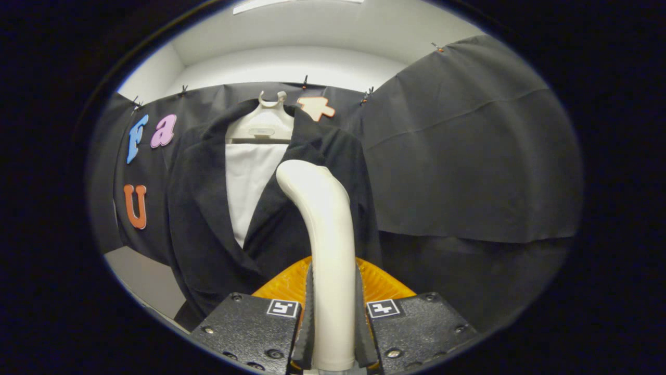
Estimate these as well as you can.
Prompt: Seen from the camera, which is farther off, the black cloth wall at (468, 156) or the black jacket at (200, 228)?
Response: Of the black cloth wall at (468, 156) and the black jacket at (200, 228), the more distant from the viewpoint is the black cloth wall.

Prompt: Taking 50cm as the threshold, is the white shirt at (250, 182) beyond it from the camera?
Response: No

Prompt: What's the distance from my viewpoint to pixel (361, 191) (centimetres)?
Response: The z-distance from the camera to pixel (361, 191) is 28.6cm.

Prompt: Say whether pixel (271, 222) is located less than 30cm from the camera that shot this.
Response: Yes

Prompt: farther from camera: pixel (425, 160) or pixel (465, 190)?
Response: Between pixel (425, 160) and pixel (465, 190), the object deeper in the scene is pixel (425, 160).

Prompt: Please report how much more distance separates the camera from pixel (457, 170) than from pixel (272, 222). Give it in centimetres.
Response: The depth offset of pixel (457, 170) relative to pixel (272, 222) is 12.7cm.

Prompt: how far between the black cloth wall at (468, 156) and the black jacket at (200, 228)
Give it in centimetres.
Response: The black cloth wall at (468, 156) and the black jacket at (200, 228) are 56.6cm apart.

